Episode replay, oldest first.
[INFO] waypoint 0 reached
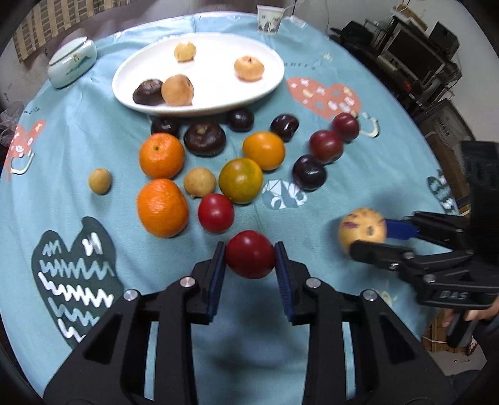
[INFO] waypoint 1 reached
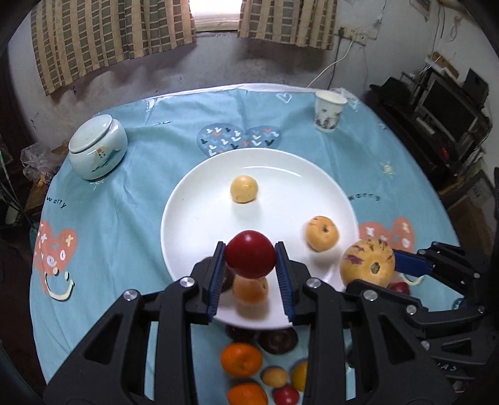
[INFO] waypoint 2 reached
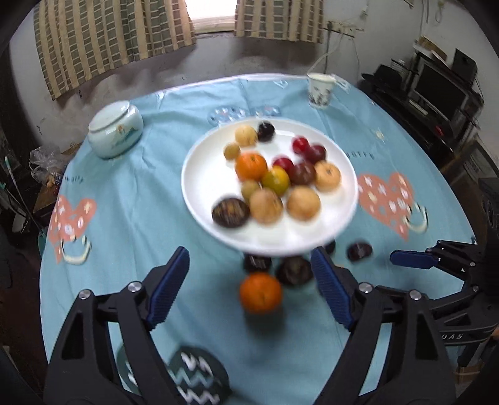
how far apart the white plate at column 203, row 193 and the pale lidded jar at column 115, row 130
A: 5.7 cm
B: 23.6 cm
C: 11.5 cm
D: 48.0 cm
B: 23.6 cm
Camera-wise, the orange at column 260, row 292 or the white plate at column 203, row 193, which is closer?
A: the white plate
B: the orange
B: the orange
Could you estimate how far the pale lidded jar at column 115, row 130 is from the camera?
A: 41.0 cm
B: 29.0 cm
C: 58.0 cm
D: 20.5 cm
B: 29.0 cm
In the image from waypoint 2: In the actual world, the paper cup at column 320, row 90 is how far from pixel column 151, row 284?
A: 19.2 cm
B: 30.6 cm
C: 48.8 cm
C: 48.8 cm
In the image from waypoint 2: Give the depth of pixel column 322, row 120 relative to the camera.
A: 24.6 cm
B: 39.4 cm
B: 39.4 cm
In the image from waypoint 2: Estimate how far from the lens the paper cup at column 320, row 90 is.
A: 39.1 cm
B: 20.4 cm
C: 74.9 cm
A: 39.1 cm
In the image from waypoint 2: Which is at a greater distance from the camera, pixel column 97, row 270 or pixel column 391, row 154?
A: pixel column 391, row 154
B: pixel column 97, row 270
A: pixel column 391, row 154
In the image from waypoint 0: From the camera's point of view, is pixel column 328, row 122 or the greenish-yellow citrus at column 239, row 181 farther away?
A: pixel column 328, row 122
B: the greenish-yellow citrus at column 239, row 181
A: pixel column 328, row 122
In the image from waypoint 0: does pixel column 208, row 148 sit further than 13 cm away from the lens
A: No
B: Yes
B: Yes
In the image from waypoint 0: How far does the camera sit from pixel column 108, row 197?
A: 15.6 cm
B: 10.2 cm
A: 15.6 cm
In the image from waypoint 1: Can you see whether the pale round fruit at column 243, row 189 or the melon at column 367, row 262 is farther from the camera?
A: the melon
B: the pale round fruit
B: the pale round fruit
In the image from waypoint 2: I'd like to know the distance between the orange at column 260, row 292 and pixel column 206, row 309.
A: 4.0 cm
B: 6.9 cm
B: 6.9 cm
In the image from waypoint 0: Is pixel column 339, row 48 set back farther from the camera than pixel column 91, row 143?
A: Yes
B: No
A: Yes
